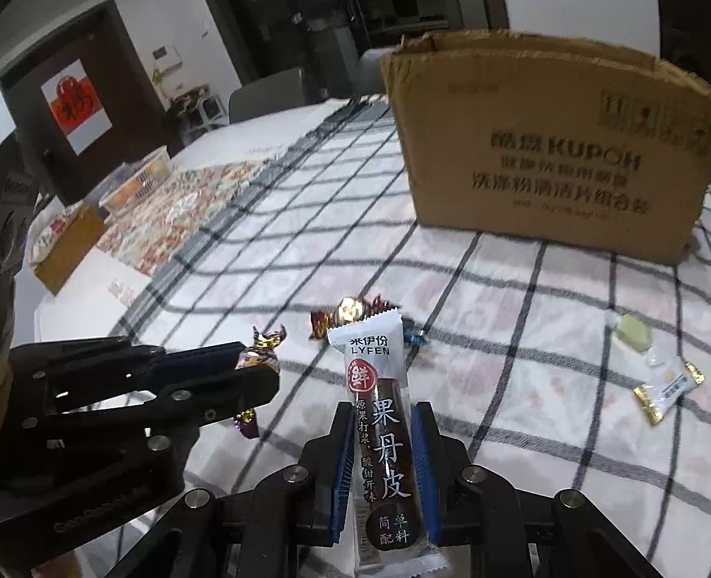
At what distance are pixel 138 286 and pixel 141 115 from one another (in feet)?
6.935

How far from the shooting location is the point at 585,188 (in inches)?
6.93

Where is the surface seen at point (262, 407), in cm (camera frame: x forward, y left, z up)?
(20.9, 6.5, -7.9)

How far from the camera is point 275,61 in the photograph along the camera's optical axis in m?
1.618

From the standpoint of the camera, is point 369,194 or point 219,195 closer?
point 369,194

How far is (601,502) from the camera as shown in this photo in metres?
0.105

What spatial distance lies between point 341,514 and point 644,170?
0.796 feet

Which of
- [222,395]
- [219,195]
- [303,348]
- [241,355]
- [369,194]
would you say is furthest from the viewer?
[219,195]

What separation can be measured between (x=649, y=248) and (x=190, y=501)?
304mm

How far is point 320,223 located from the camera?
336 millimetres

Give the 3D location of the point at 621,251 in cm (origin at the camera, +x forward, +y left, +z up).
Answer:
(19.5, -20.6, 3.6)

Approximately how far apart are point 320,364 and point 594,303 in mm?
196

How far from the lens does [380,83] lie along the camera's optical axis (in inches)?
26.21

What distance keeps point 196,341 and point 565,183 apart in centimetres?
32.7

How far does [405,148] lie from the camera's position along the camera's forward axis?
0.225 m

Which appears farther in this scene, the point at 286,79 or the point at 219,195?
the point at 286,79

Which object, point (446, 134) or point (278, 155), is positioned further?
point (278, 155)

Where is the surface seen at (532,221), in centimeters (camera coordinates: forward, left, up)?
(22.2, -13.3, 5.5)

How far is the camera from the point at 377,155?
41.6 cm

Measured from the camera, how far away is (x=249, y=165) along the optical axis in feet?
1.838

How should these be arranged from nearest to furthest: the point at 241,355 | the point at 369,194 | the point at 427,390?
the point at 241,355 → the point at 427,390 → the point at 369,194

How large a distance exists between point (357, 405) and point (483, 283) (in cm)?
14.9

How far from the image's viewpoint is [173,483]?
7.1cm
